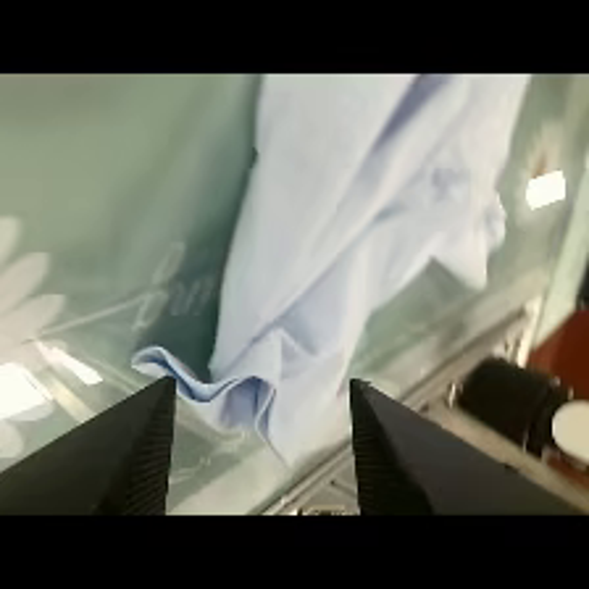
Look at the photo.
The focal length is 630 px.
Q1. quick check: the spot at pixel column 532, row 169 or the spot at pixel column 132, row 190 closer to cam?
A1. spot at pixel column 132, row 190

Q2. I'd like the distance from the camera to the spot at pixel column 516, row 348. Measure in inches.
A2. 30.0

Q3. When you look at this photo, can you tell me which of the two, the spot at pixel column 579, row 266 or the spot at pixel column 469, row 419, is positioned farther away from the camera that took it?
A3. spot at pixel column 579, row 266

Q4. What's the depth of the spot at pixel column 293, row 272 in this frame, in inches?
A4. 13.0

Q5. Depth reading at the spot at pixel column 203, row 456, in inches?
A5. 13.7

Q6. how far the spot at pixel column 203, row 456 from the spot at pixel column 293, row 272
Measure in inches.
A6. 4.5

